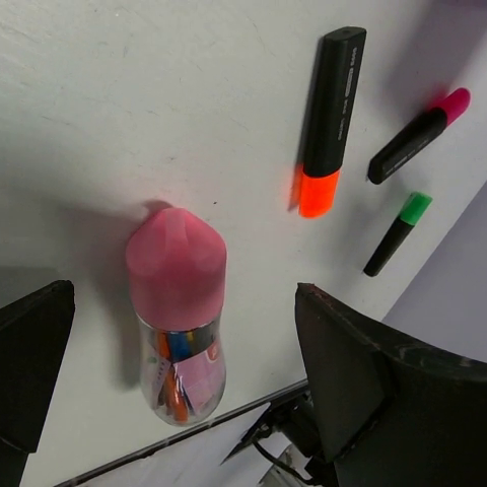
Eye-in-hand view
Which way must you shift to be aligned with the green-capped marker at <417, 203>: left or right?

right

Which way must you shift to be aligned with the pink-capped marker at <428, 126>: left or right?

right

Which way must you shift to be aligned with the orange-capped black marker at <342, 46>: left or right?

right

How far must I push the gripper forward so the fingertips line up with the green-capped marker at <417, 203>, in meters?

0.217 meters

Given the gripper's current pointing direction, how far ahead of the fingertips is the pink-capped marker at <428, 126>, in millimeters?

182 millimeters

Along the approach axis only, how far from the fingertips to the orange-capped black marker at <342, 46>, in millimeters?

103 millimeters

